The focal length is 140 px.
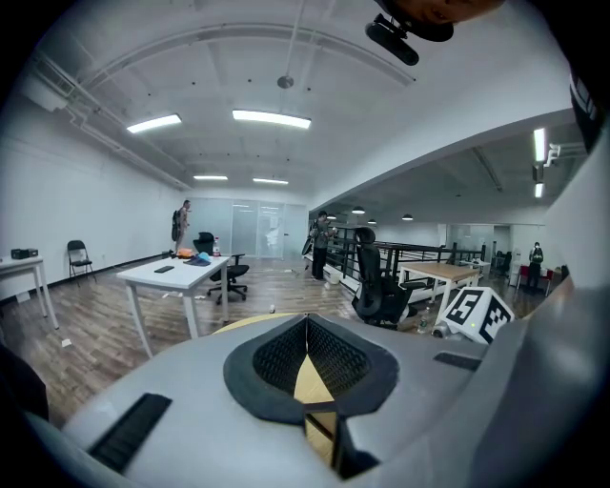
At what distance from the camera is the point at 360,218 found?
6933 mm

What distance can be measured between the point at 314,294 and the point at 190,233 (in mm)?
5544

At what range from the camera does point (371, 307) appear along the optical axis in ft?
3.741

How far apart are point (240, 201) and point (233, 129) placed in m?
2.934

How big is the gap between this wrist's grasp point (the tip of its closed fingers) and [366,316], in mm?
1352

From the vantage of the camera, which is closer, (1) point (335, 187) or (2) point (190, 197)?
(1) point (335, 187)

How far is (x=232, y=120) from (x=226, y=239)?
13.791ft

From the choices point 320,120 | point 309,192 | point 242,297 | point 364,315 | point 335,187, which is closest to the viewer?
point 364,315

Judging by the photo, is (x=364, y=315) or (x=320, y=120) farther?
(x=320, y=120)

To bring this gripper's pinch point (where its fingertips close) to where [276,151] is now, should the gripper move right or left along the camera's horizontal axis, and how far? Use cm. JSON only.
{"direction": "left", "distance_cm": 93.1}

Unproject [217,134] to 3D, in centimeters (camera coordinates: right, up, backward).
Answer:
(-243.4, 300.6, -304.8)

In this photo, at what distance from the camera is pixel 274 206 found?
229.49 inches

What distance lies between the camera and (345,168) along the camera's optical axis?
3.312m

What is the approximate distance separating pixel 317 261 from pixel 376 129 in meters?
3.161

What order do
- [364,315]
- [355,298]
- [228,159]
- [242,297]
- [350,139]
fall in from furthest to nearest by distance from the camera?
[228,159], [350,139], [242,297], [355,298], [364,315]

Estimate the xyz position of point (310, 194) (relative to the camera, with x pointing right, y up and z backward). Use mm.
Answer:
(198, 2146, -6177)

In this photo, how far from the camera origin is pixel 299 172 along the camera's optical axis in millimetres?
5621

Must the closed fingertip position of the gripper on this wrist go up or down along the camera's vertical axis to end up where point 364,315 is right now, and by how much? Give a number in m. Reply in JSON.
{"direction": "down", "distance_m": 0.600}

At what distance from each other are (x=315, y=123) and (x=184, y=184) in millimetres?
5063

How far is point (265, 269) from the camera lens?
13.293 feet

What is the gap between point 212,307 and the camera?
171.7cm

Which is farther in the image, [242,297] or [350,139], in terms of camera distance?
[350,139]

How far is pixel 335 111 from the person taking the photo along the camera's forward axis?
90.69 inches

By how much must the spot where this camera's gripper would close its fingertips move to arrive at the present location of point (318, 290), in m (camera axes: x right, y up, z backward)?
(0.250, -0.881, -2.653)

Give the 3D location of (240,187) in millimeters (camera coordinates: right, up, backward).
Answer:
(-2673, 2303, -5395)

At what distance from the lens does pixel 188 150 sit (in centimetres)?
352.0

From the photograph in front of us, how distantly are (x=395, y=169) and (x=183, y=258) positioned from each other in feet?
9.698
